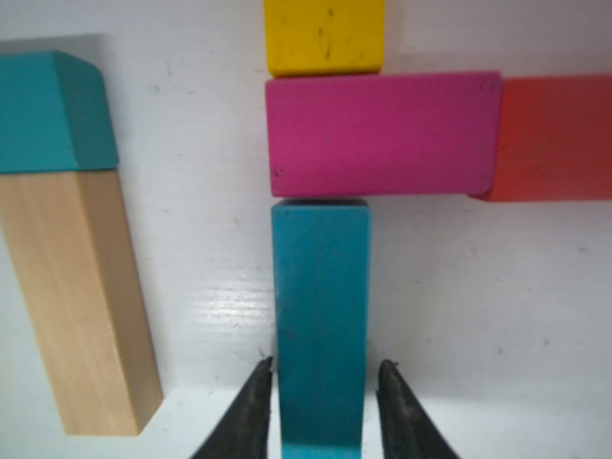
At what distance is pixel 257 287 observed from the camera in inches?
3.74

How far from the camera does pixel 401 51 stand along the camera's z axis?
75mm

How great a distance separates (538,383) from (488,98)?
100mm

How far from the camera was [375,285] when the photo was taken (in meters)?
0.09

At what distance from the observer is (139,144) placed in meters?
0.09

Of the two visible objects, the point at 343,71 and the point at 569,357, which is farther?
the point at 569,357

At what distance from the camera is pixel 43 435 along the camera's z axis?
0.12m

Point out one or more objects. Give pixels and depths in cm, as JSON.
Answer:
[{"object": "magenta block", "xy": [381, 134], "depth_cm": 6.9}, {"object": "tan block", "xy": [71, 297], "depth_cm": 9.0}, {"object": "blue block", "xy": [322, 297], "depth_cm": 8.1}]

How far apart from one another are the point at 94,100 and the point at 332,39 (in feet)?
0.24

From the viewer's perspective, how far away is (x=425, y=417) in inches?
2.75

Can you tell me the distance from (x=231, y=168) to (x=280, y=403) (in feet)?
0.25

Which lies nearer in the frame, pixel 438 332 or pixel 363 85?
pixel 363 85

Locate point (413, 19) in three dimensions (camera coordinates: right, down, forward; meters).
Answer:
(0.031, -0.056, 0.072)

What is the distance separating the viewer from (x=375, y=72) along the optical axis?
0.223 feet

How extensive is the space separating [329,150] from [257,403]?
7.4 centimetres

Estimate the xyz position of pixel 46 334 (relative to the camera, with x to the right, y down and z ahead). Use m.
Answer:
(-0.089, 0.034, 0.093)

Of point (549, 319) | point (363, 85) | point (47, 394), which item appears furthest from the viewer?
point (47, 394)

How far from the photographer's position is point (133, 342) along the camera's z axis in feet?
0.32
